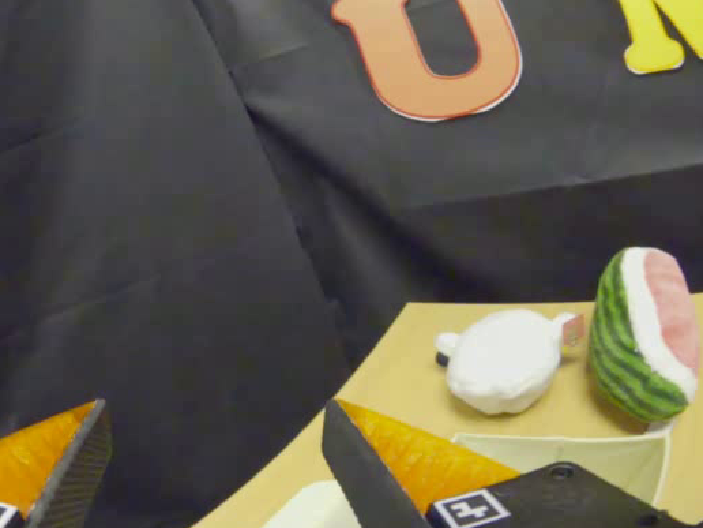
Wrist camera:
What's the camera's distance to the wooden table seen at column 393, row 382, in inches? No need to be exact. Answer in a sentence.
The depth is 27 inches.
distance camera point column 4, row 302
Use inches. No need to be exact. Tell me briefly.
Maybe 24 inches.
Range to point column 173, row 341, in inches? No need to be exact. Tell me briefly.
About 32 inches.
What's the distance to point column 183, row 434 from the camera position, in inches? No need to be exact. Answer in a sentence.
It's about 34 inches away.
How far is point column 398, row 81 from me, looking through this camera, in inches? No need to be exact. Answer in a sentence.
It's roughly 29 inches from the lens.
